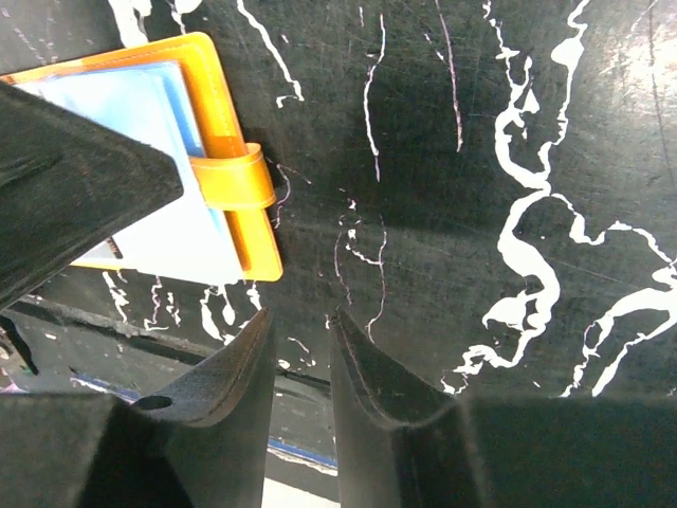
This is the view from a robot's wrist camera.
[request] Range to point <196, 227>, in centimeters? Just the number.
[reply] 19.0
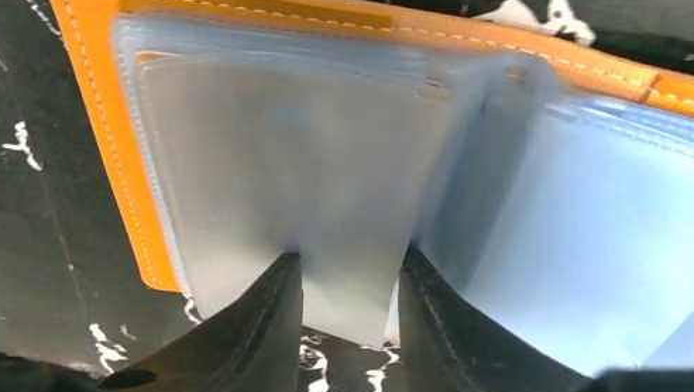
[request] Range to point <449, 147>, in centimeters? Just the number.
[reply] 11.4
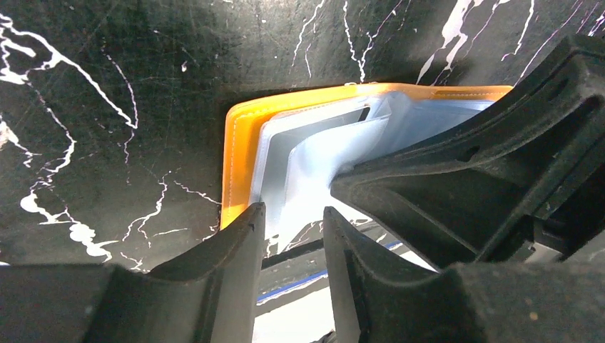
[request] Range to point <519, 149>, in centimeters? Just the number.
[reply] 10.2
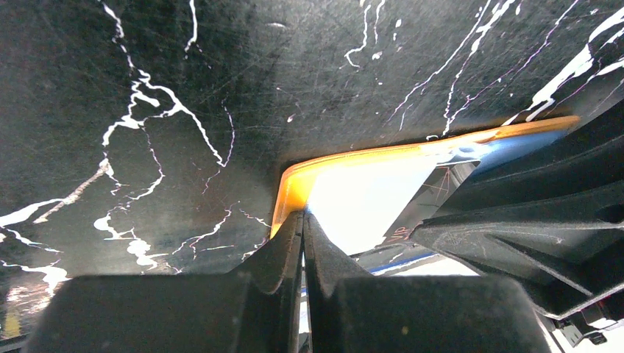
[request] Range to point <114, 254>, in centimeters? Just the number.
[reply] 12.8
